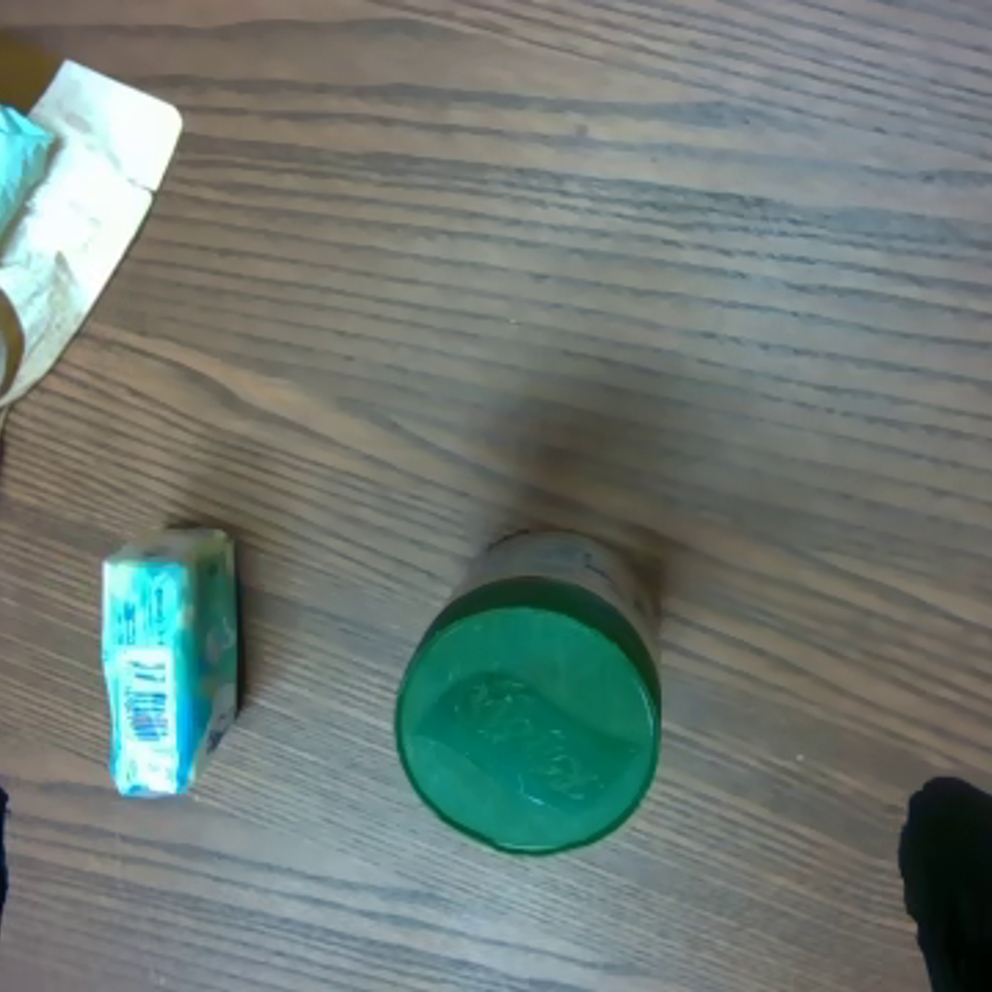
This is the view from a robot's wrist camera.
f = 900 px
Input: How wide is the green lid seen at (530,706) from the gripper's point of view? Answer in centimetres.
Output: 6.2 centimetres
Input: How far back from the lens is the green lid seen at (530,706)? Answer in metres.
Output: 0.216 metres
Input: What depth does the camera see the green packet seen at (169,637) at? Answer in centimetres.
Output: 26.7 centimetres
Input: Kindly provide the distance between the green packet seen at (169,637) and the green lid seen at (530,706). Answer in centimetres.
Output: 11.7 centimetres
